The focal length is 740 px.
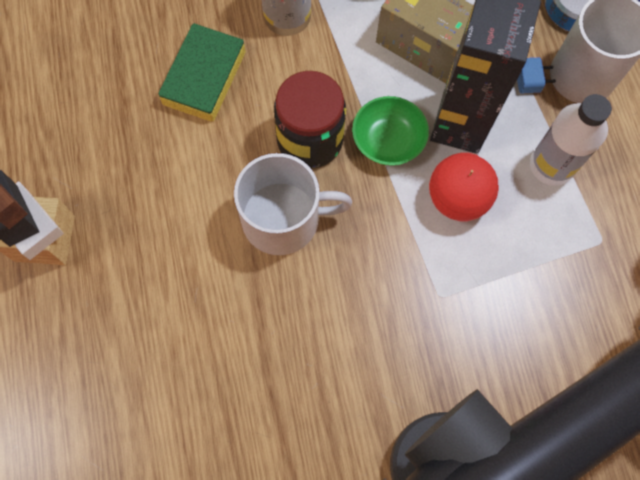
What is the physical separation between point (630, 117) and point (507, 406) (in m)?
0.39

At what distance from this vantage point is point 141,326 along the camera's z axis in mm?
820

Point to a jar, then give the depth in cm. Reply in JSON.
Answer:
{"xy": [310, 118], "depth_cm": 78.9}

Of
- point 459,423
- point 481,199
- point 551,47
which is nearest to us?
point 459,423

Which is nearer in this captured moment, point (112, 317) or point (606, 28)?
point (112, 317)

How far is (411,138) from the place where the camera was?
88.6 cm

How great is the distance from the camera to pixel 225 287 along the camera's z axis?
835mm

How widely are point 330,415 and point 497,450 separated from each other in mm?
261

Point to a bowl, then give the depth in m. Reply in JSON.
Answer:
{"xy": [390, 130], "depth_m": 0.891}

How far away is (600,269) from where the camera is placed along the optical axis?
2.775ft

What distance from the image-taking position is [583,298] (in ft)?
2.74

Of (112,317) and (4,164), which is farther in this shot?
(4,164)

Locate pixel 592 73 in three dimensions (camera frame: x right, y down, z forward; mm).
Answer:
(312, -191, 847)

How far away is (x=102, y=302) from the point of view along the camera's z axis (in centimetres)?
82.8

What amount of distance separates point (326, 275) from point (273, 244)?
7.5 centimetres

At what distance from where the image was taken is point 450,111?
811 mm

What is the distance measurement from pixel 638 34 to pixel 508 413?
458mm

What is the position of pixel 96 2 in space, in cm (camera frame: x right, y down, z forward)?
(-28.6, -30.4, 94.6)

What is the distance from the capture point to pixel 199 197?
86.7cm
